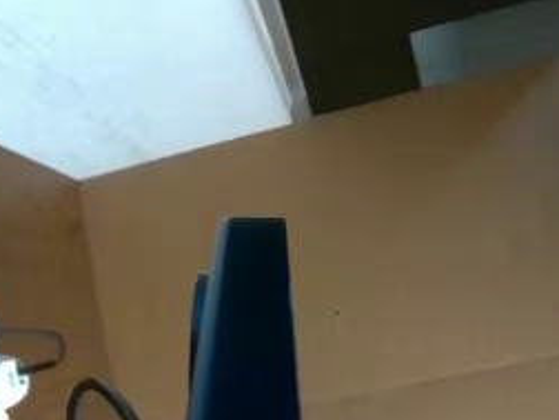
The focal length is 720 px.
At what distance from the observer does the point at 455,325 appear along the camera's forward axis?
1.02 metres

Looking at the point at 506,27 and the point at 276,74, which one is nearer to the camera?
the point at 276,74

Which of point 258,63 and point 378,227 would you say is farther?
point 378,227

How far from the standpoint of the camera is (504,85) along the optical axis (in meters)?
1.05

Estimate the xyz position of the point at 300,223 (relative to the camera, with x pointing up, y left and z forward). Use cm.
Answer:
(-2.1, -3.0, 107.1)

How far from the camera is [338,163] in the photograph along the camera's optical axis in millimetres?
1075

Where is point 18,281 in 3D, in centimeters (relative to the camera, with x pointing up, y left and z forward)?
(-8.7, 32.0, 86.3)

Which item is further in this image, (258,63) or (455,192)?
(455,192)

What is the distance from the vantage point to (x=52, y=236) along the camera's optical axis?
992mm

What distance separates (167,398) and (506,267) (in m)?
0.53

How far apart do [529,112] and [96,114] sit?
23.46 inches

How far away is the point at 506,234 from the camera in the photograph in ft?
3.35

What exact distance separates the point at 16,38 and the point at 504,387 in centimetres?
76.1

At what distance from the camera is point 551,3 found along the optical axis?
3.443 feet

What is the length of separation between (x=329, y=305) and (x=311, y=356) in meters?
0.08

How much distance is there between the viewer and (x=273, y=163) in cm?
109.1

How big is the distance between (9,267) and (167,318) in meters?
0.30

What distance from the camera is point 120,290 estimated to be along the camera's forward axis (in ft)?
3.62

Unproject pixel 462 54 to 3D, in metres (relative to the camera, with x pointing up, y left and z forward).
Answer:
(0.223, -0.263, 1.075)

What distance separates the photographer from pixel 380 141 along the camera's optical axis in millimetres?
1069

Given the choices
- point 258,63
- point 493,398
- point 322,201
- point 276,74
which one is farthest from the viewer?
point 322,201

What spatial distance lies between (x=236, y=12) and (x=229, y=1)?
0.080 feet

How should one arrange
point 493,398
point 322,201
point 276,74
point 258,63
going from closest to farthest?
1. point 258,63
2. point 276,74
3. point 493,398
4. point 322,201
